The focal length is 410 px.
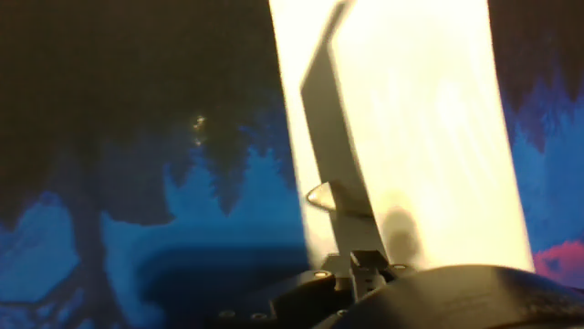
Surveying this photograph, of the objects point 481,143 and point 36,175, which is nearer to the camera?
point 36,175

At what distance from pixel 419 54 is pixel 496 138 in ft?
0.257

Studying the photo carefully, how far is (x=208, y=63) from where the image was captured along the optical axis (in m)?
0.233

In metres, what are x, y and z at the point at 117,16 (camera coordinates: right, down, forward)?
(-0.097, -0.080, 0.222)

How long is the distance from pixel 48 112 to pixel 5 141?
0.024 meters

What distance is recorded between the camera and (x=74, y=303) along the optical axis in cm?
21.0

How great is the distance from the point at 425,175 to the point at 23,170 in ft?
0.744

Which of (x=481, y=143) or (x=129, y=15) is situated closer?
(x=129, y=15)

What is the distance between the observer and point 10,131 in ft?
0.675

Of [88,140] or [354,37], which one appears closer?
[88,140]

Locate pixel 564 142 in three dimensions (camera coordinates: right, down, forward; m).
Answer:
(0.190, -0.017, 0.296)

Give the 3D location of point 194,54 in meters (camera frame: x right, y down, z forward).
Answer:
(-0.058, -0.063, 0.232)

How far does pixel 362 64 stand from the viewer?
0.846 feet

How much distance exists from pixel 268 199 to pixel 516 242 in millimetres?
172

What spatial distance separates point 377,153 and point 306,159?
0.152 feet

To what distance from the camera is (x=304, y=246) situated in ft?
0.796

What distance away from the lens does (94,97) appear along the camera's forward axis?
0.217 metres

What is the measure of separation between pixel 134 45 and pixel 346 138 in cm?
13.0

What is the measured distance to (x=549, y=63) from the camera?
0.296 meters

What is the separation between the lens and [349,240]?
0.248 metres

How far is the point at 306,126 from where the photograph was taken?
246mm
